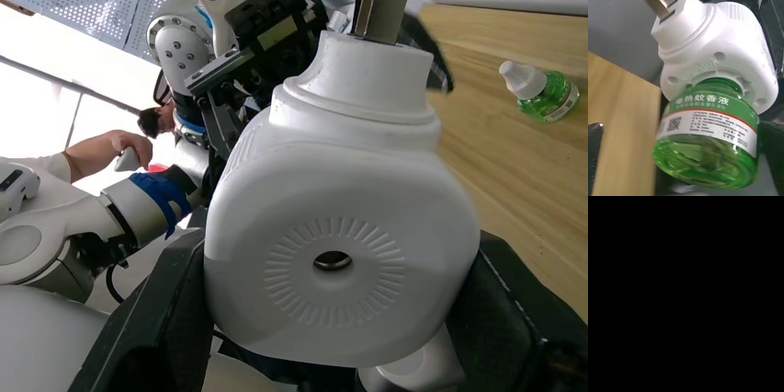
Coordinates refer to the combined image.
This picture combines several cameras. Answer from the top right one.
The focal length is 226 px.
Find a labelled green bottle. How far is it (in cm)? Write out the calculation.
Location: (709, 140)
Edges: (659, 132), (756, 134)
Size in pixels = √((756 − 659)² + (134 − 132)²) = 97 px
Actual size ≈ 3.9 cm
Distance from the camera = focal length × actual size ÷ size in pixels = 226 × 3.9 ÷ 97 = 9.1 cm
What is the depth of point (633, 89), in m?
0.518
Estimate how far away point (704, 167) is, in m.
0.094
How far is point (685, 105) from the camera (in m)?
0.092
